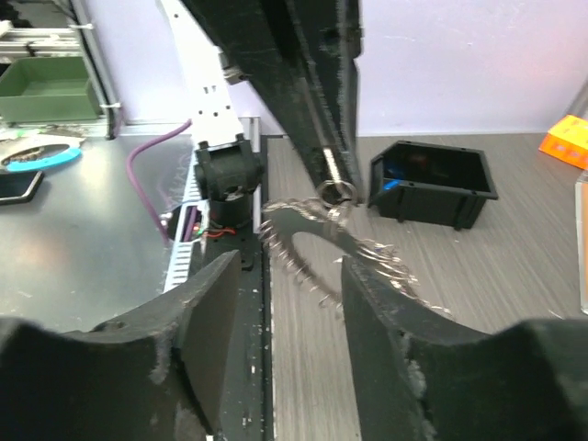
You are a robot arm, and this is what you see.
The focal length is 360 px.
Q1. Is the point at <56, 184> or is the point at <116, 141> the farther one from the camera?
A1. the point at <116, 141>

Q2. the depth at the point at <374, 423>? Answer in cm.
A2. roughly 9.0 cm

Q3. I'd like to know the distance between the point at <193, 135> and the point at <56, 184>. Answer in cm.
A3. roughly 34.3 cm

